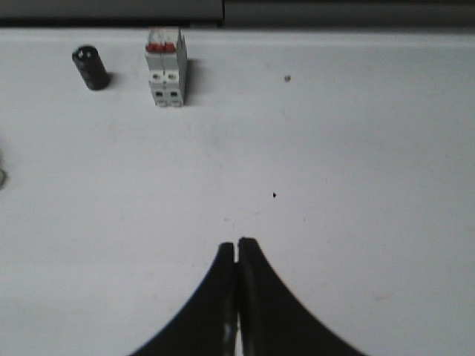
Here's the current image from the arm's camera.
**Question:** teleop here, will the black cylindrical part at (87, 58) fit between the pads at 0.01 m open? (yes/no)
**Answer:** no

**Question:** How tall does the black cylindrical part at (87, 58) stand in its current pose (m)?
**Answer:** 0.050 m

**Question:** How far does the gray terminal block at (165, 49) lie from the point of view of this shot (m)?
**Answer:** 0.403 m

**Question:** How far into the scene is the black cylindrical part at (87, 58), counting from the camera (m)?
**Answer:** 0.433 m

